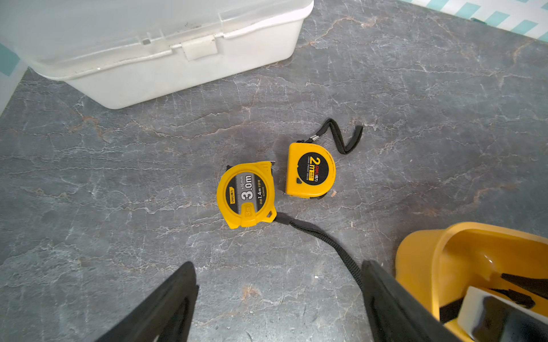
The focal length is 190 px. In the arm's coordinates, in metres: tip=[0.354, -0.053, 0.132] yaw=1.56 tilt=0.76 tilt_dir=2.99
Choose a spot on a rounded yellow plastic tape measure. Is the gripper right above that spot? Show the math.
Rounded yellow plastic tape measure: pixel (246, 185)
Going straight down, the gripper lands at: (262, 247)
Error right in the image ~ -0.020 m
Error up in the image ~ 0.058 m
Image right, in the arm's axes = (cos(yaw), sin(yaw)) = (cos(1.56), sin(1.56)) = (0.011, 1.000)
Image up, in the arm's axes = (-sin(yaw), cos(yaw)) = (-1.000, 0.011)
Move = error right * image right + error up * image up = -0.020 * (0.011, 1.000) + 0.058 * (-1.000, 0.011) = (-0.058, -0.019) m
New position = tip + move = (0.354, -0.053) + (-0.058, -0.019) = (0.296, -0.072) m
Distance to move = sqrt((-0.058)**2 + (-0.019)**2) = 0.061 m
Lined up (within 0.02 m)? 0.061 >= 0.02, so no
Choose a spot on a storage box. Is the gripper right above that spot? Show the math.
Storage box: pixel (130, 51)
Going straight down, the gripper lands at: (262, 247)
Error right in the image ~ -0.121 m
Error up in the image ~ 0.156 m
Image right, in the arm's axes = (cos(yaw), sin(yaw)) = (cos(1.56), sin(1.56)) = (0.011, 1.000)
Image up, in the arm's axes = (-sin(yaw), cos(yaw)) = (-1.000, 0.011)
Move = error right * image right + error up * image up = -0.121 * (0.011, 1.000) + 0.156 * (-1.000, 0.011) = (-0.157, -0.119) m
New position = tip + move = (0.354, -0.053) + (-0.157, -0.119) = (0.197, -0.172) m
Distance to move = sqrt((-0.157)**2 + (-0.119)**2) = 0.197 m
Lined up (within 0.02 m)? 0.197 >= 0.02, so no
